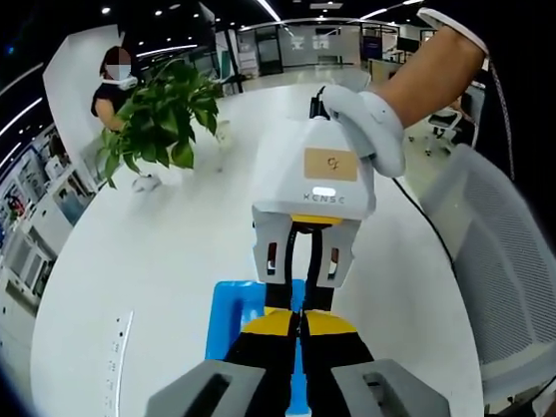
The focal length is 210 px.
Prompt: Need depth of the container @ (227, 321) from the camera. Roughly is fine.
Response: 26 centimetres

Prompt: Are the camera and the spot at (143, 196) separated by more than 110 centimetres?
Response: No

Prompt: 20 centimetres — is the spot at (118, 236) closer than that to the camera?
Response: No

Prompt: Of the spot at (176, 123) and the spot at (388, 294), which has the smaller depth?
Response: The spot at (388, 294)

Prompt: what's the real distance the spot at (355, 64) to the container @ (227, 321)
Roughly is fine.
Response: 658 centimetres

Prompt: Tell me which of the spot at (355, 64) and the spot at (257, 381) is more distant from the lens.
Response: The spot at (355, 64)

Prompt: Camera distance of the spot at (323, 281)? Roughly is fine.
Response: 16 centimetres

